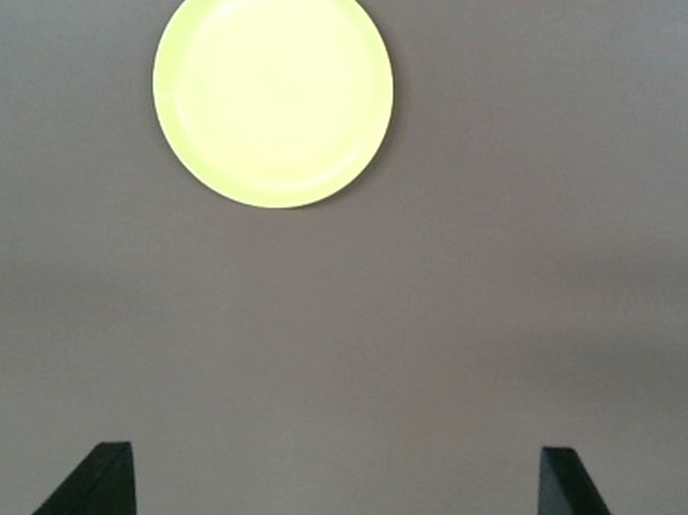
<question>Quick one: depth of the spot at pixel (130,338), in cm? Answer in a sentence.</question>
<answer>The depth is 61.0 cm.</answer>
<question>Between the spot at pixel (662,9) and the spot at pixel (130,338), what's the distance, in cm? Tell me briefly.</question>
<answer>Roughly 50.9 cm in a straight line.</answer>
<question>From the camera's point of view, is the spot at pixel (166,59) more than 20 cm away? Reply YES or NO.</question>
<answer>YES</answer>
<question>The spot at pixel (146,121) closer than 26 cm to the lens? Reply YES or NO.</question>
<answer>NO</answer>
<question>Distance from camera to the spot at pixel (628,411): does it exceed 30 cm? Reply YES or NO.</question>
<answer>YES</answer>
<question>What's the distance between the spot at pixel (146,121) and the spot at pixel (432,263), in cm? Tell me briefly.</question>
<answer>approx 25.8 cm</answer>
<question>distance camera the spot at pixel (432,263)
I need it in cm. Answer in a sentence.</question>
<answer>I'd estimate 56.6 cm.</answer>
